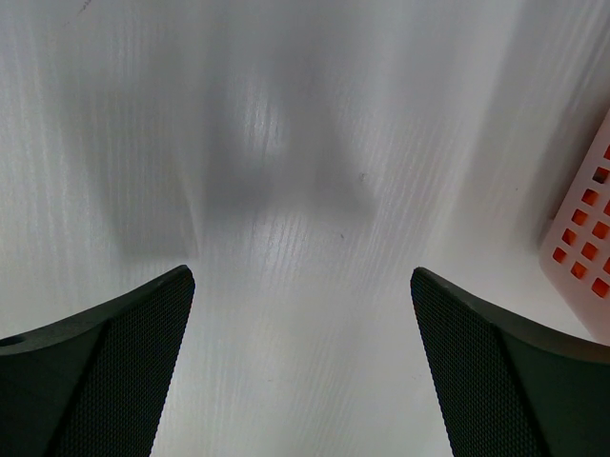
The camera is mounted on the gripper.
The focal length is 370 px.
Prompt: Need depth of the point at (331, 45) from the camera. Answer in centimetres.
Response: 13.3

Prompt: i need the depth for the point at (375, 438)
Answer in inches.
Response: 10.1

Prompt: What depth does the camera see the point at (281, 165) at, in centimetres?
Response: 15.0

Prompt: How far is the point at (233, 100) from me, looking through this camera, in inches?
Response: 5.3

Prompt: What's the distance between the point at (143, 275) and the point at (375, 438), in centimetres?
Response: 19.8

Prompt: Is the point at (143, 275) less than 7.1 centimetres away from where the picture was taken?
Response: no

